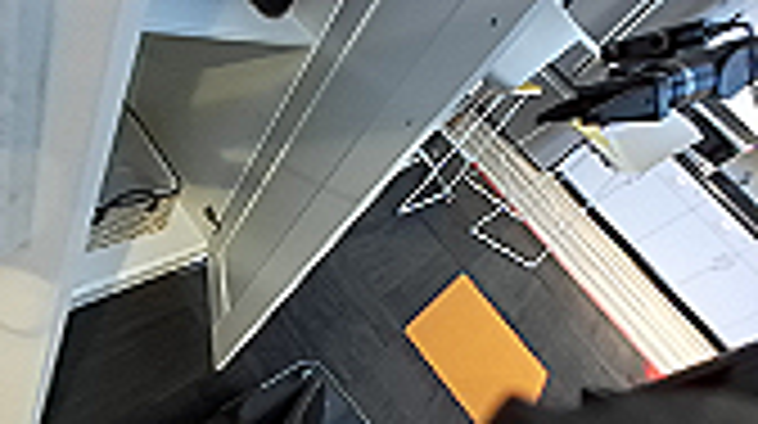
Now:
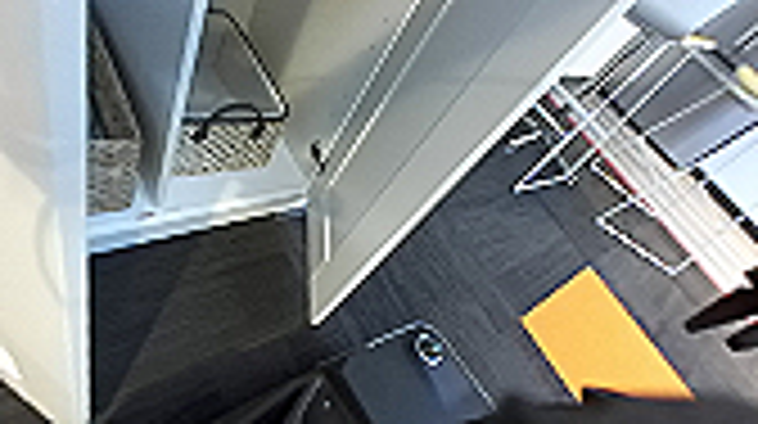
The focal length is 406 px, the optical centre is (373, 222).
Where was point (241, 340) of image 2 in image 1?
[153, 394]
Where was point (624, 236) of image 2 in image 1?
[493, 240]
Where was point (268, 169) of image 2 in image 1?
[165, 232]
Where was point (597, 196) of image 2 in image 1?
[473, 207]
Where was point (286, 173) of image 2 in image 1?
[183, 232]
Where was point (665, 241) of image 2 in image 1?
[528, 239]
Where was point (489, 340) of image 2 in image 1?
[377, 353]
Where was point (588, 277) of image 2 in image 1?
[462, 282]
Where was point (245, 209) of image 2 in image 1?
[147, 272]
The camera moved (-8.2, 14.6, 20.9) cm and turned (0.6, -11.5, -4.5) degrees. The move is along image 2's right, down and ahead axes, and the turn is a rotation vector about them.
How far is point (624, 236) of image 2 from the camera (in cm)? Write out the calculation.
Match in image 1: (493, 240)
Lens distortion: small
Corrected for the turn = (493, 240) rotated by (-0.6, 11.5, 4.5) degrees = (586, 260)
Parallax in x = 586 − 624 = -38 px
Pixels from centre = 586 − 373 = 213 px
Depth = (focal length × move right − pixels from centre × move ahead) / parallax = (406 × (-8.2) − 213 × 20.9) / (-38) = (-3329.2 − 4451.7) / (-38) = -7780.9 / (-38) = 204.8 cm
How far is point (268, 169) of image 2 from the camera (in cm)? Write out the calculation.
Match in image 1: (165, 232)
Lens distortion: small
Corrected for the turn = (165, 232) rotated by (-0.6, 11.5, 4.5) degrees = (259, 223)
Parallax in y = 223 − 169 = 54 px
Pixels from centre = 223 − 222 = 1 px
Depth = (focal length × move down − pixels from centre × move ahead) / parallax = (406 × 14.6 − 1 × 20.9) / 54 = (5927.6 − 20.9) / 54 = 5906.7 / 54 = 109.4 cm
